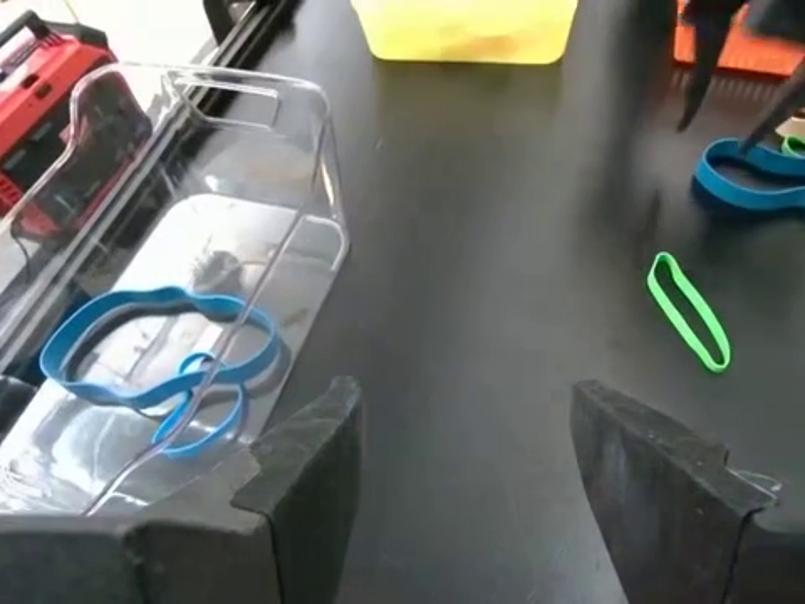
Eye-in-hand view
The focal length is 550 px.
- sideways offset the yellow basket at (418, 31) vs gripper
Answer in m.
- left by 0.014 metres
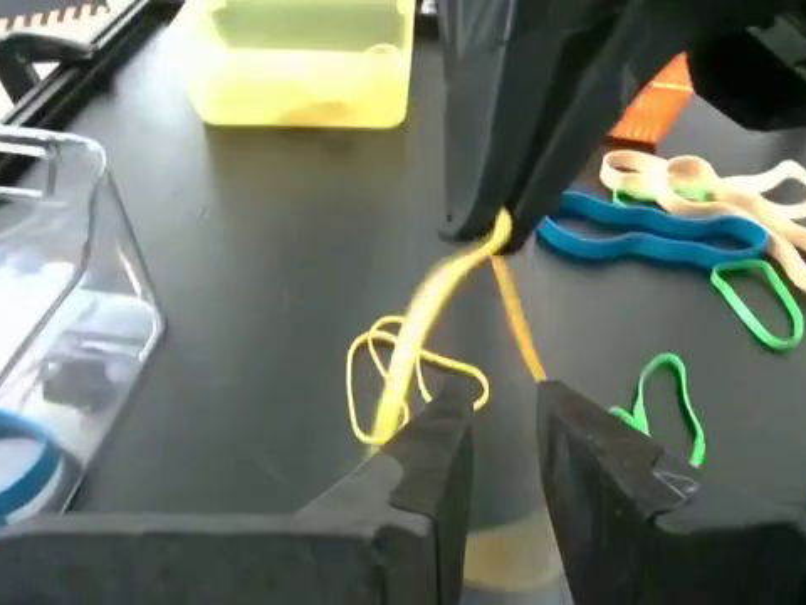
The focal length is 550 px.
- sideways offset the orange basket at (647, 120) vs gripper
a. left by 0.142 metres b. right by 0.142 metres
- b. right by 0.142 metres
